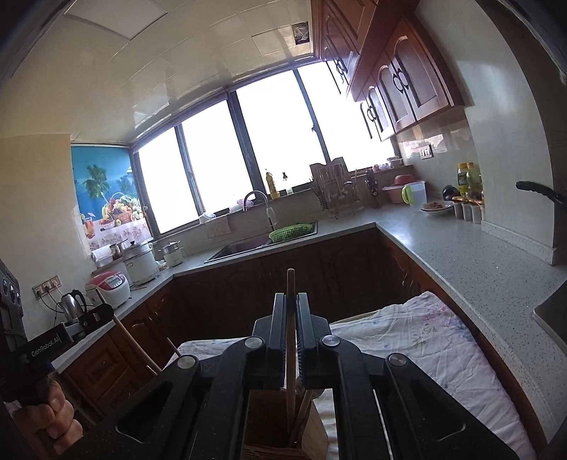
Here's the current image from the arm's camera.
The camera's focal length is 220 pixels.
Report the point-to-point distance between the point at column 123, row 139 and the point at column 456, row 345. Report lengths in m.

about 2.97 metres

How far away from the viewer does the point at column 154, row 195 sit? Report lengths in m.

about 2.08 metres

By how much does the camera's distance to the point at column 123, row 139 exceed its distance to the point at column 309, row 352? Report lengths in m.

about 1.67 metres

